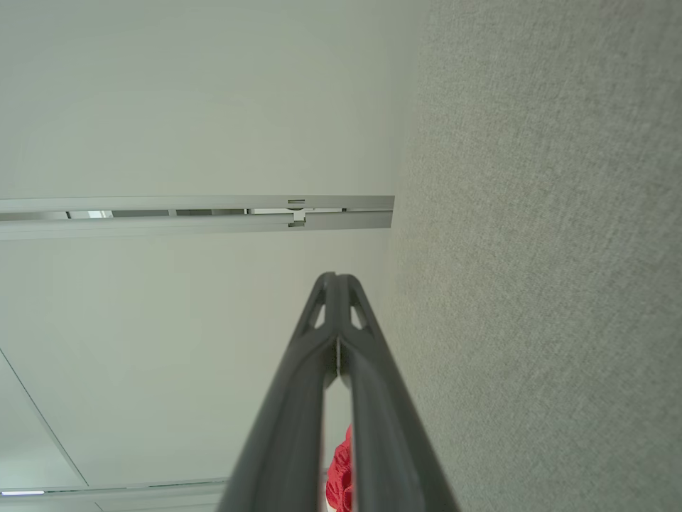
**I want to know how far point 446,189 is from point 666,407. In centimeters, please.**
19.9cm

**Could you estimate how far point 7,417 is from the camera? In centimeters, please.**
85.2cm

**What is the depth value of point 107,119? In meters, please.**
0.611m

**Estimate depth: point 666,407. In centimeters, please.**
12.3cm

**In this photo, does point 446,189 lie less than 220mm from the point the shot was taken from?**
no

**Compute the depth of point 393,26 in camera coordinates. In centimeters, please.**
60.0cm

